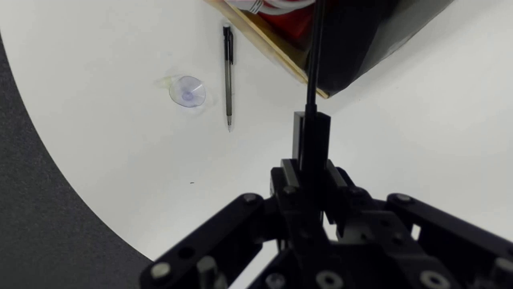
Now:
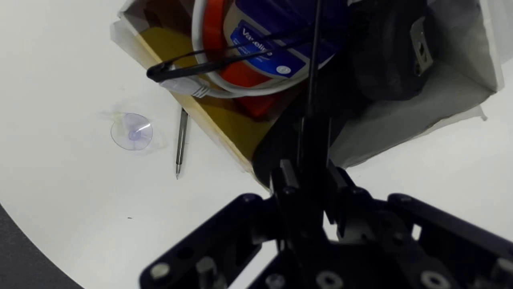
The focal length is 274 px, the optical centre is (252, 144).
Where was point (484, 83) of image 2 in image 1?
out of view
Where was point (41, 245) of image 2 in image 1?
[119, 229]
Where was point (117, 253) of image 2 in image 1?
[186, 222]
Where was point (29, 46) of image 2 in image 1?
[88, 34]
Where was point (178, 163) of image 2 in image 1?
[229, 114]
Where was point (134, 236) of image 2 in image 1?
[199, 201]
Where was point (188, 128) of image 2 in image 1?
[232, 78]
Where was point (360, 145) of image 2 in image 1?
[398, 32]
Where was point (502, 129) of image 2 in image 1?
out of view
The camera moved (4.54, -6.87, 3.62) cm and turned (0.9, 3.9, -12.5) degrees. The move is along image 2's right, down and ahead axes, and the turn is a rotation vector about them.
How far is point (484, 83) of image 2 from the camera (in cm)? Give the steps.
Same point in image 1: out of view, so can't triangulate
Estimated depth ≈ 18.1 cm
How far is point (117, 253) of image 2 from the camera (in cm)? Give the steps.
Same point in image 1: (186, 222)
Lens distortion: small
Corrected for the turn = (186, 222) rotated by (-0.9, -3.9, 12.5) degrees = (149, 210)
Parallax in y = 210 - 253 = -43 px
Pixels from centre = 210 - 144 = 66 px
Depth = (focal length * move down - pixels from centre * move ahead) / parallax = (274 * (-6.87) - 66 * 3.62) / (-43) = (-1882.38 - 238.92) / (-43) = -2121.3 / (-43) = 49.3 cm
